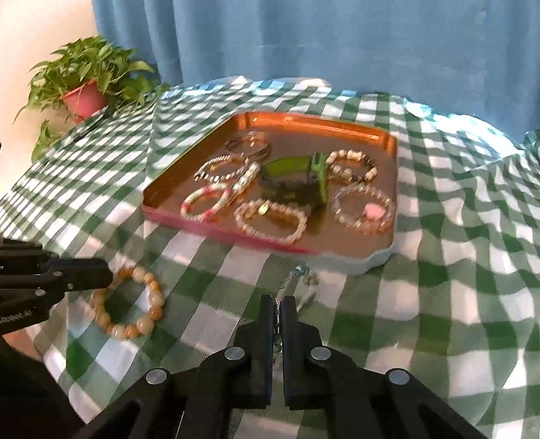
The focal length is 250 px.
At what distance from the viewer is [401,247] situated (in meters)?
0.184

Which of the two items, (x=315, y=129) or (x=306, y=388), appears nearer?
(x=306, y=388)

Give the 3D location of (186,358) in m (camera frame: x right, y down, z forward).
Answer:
(-0.054, 0.087, 0.137)

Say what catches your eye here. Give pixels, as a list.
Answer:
- potted plant [86, 78]
- blue curtain [320, 20]

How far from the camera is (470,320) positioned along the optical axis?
12.6cm

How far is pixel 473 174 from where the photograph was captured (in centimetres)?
24.4

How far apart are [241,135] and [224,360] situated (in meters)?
0.321

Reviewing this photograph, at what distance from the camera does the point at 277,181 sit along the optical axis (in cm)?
22.4

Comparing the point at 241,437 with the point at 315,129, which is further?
the point at 315,129

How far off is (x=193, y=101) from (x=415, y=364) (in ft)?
2.095

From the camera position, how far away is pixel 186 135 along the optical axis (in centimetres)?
38.5

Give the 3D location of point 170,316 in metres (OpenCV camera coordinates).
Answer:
(-0.072, 0.067, 0.161)

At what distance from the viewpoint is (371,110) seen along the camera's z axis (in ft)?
1.346

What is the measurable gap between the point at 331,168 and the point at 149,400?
0.857ft

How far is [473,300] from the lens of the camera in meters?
0.137

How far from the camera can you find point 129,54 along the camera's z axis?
0.529m

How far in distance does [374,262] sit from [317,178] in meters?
0.083

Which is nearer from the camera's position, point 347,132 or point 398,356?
point 398,356
